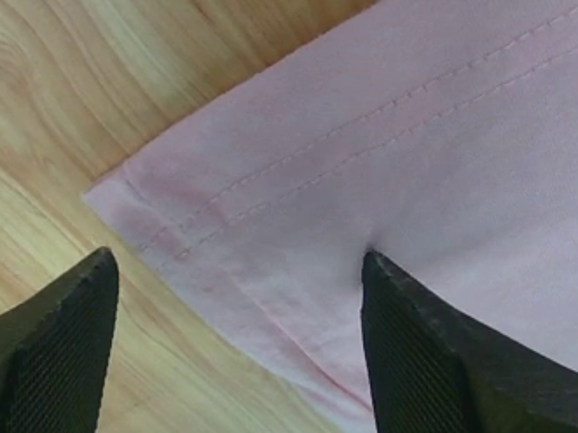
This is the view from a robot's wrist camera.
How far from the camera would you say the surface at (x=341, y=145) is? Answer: 0.133m.
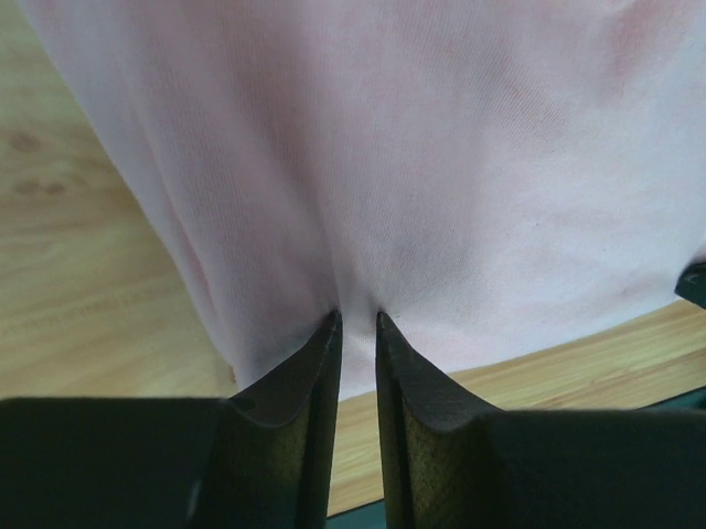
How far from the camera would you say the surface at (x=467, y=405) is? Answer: 0.076m.
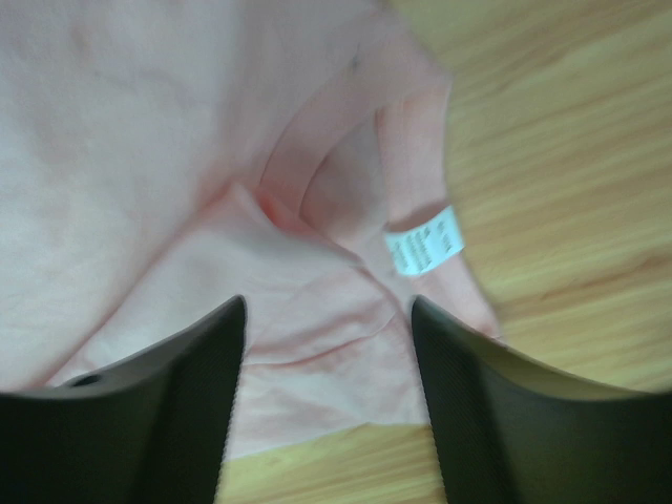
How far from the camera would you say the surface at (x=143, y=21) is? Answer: 0.141m.
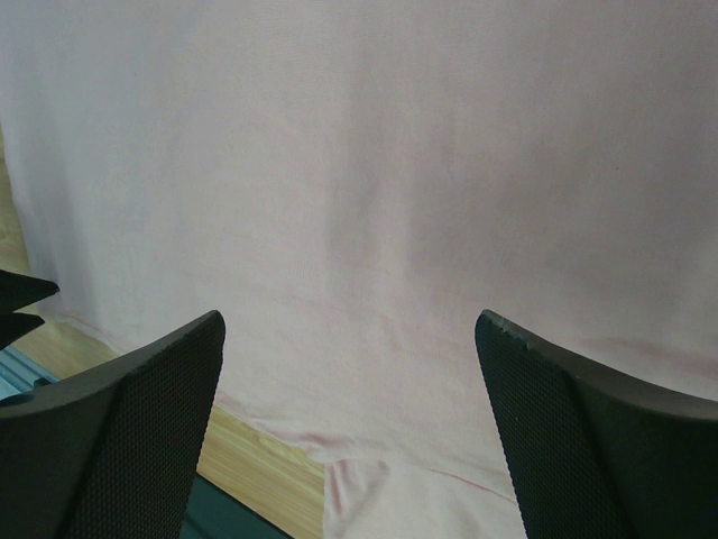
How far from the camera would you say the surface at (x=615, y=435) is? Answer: 0.072m.
